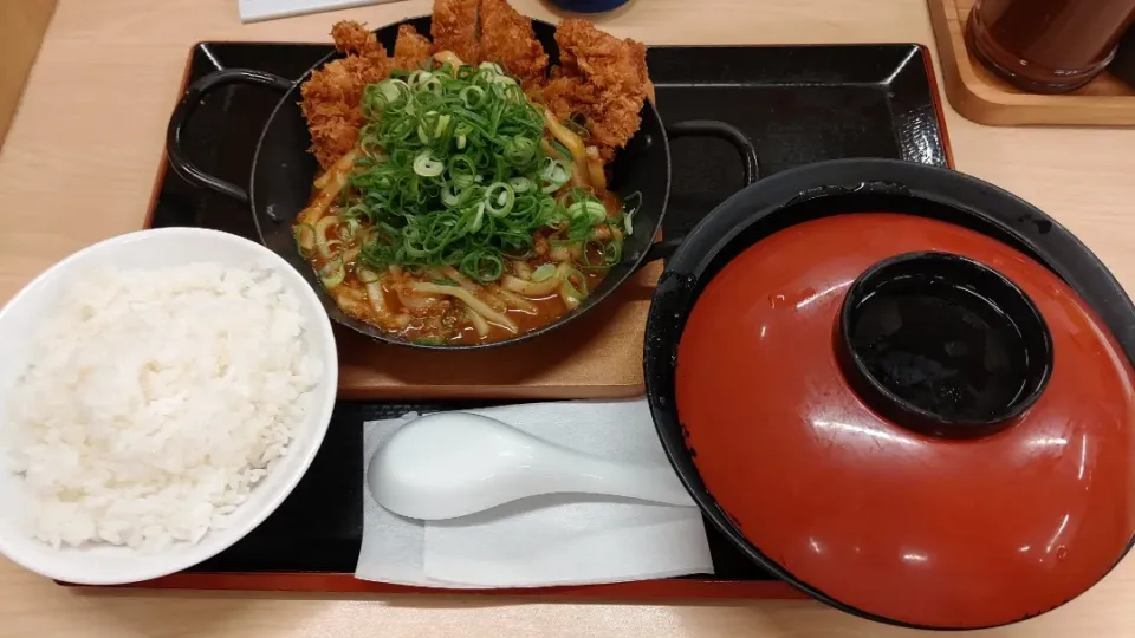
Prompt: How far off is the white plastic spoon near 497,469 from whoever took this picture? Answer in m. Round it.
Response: The estimated depth of the white plastic spoon near 497,469 from the camera is 0.38 m.

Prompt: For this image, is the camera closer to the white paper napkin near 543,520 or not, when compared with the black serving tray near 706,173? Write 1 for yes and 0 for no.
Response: 1

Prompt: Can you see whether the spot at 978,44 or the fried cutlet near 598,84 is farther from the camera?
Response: Of the pair the spot at 978,44 and the fried cutlet near 598,84, the one farther out is the spot at 978,44.

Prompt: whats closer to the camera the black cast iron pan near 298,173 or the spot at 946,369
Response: Depth-wise, of the black cast iron pan near 298,173 and the spot at 946,369, the nearer is the spot at 946,369.

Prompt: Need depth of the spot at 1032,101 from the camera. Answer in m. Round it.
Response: The range from the camera to the spot at 1032,101 is 0.49 m.

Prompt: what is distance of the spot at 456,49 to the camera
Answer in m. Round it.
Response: The depth of the spot at 456,49 is 0.46 m.

